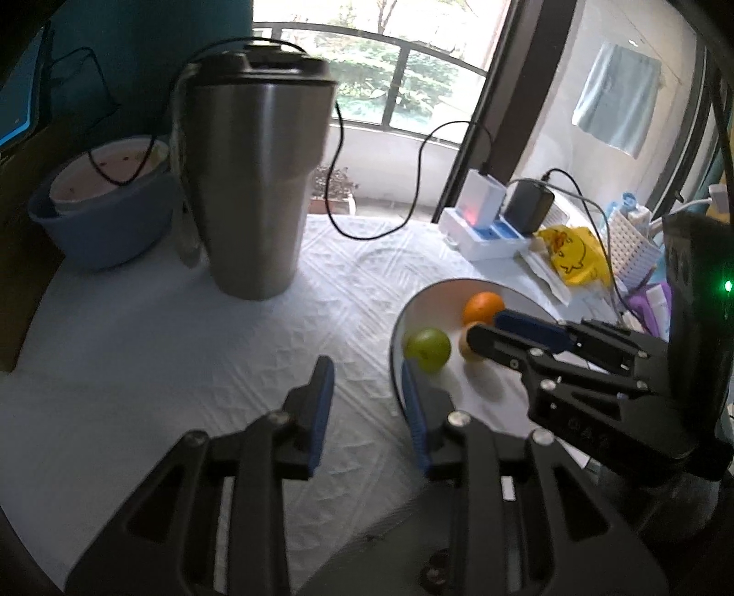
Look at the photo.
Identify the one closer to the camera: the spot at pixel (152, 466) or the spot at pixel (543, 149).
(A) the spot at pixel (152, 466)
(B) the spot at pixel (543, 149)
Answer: (A) the spot at pixel (152, 466)
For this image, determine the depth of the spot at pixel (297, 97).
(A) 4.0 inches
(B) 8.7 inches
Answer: (A) 4.0 inches
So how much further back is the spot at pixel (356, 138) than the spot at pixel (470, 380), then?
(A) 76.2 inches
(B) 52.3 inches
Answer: (B) 52.3 inches
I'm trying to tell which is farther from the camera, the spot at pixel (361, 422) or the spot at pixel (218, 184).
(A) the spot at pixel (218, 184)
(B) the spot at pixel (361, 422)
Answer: (B) the spot at pixel (361, 422)
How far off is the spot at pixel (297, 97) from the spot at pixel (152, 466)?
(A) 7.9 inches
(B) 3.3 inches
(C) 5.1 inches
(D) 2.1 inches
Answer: (A) 7.9 inches
